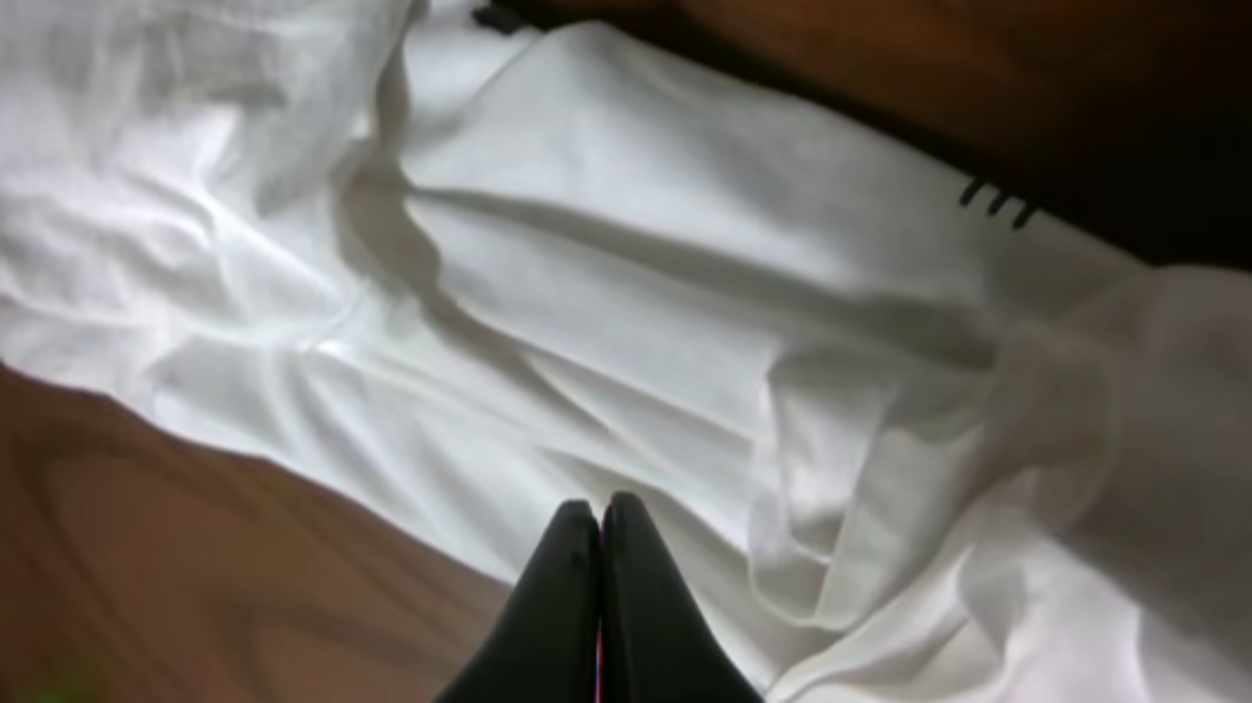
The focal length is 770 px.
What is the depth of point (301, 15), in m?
0.200
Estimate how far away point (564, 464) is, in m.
0.168
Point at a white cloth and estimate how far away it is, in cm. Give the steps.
Location: (480, 269)
Endpoints: (489, 575), (697, 65)
Size in pixels = √((697 - 489)² + (575 - 65)²) = 551 px
True size ≈ 12.8 cm
Distance from the camera = focal length · true size / size in pixels = 770 · 12.8 / 551 = 17.9 cm
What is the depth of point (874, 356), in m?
0.138
